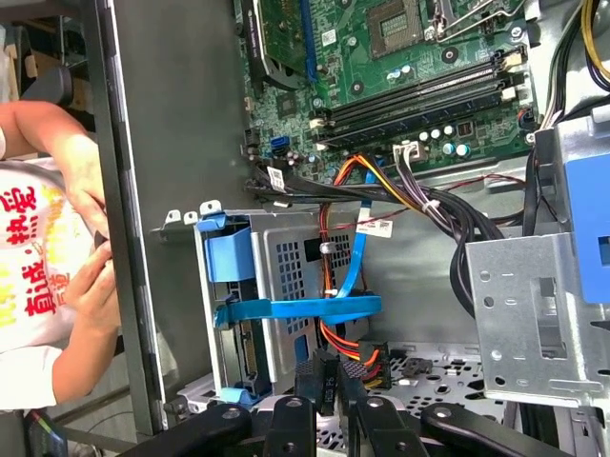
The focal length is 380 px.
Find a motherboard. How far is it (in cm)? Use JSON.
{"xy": [424, 78], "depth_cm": 28.3}
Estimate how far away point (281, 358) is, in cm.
22.7
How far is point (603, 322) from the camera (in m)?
0.12
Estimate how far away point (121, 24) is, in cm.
25.0
